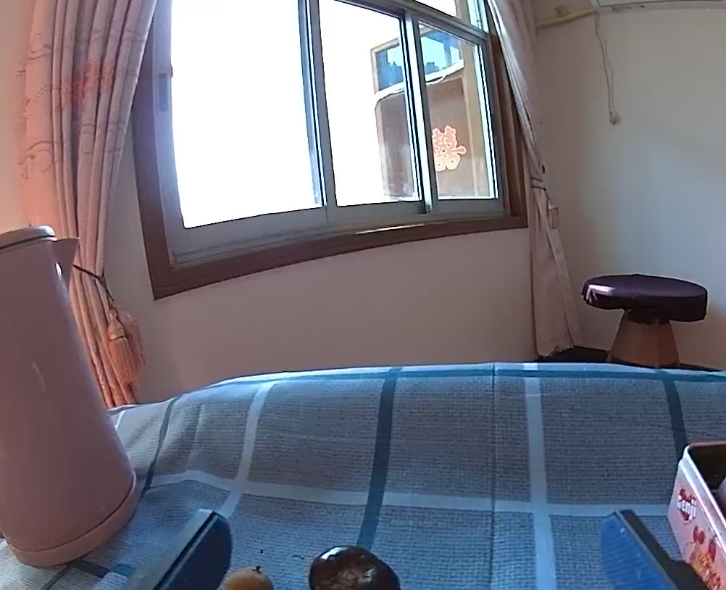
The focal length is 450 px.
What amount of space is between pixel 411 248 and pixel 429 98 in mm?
748

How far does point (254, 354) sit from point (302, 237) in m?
0.38

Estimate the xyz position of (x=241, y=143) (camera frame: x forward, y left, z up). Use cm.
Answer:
(126.8, 37.1, 47.0)

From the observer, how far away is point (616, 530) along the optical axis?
85 mm

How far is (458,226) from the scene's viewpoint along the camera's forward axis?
1819 millimetres

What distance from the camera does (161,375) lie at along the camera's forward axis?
1.02 metres

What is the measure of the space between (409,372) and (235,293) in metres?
0.92

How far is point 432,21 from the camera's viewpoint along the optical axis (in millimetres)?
1773

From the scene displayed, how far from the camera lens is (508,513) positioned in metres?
0.23

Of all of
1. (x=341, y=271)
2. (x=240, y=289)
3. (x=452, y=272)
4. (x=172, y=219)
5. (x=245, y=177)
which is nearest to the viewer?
(x=172, y=219)

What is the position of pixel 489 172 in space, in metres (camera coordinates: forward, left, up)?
(2.147, -0.619, 0.646)

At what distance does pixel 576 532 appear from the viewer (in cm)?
20.4

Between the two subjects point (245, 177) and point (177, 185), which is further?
point (245, 177)

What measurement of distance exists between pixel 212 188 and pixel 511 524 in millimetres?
1203

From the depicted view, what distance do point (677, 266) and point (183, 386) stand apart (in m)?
2.32

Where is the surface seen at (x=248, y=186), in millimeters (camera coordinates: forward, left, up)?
(1295, 348, 337)

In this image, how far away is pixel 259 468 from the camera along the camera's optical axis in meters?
0.30

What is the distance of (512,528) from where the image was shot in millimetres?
216

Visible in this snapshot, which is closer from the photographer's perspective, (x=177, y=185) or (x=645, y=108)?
(x=177, y=185)

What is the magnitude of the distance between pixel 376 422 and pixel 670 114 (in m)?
2.43

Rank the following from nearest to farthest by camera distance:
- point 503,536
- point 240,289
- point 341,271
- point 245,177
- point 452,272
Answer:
point 503,536, point 240,289, point 245,177, point 341,271, point 452,272

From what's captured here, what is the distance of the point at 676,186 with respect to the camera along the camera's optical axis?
1.86 meters

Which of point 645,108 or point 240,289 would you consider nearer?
point 240,289
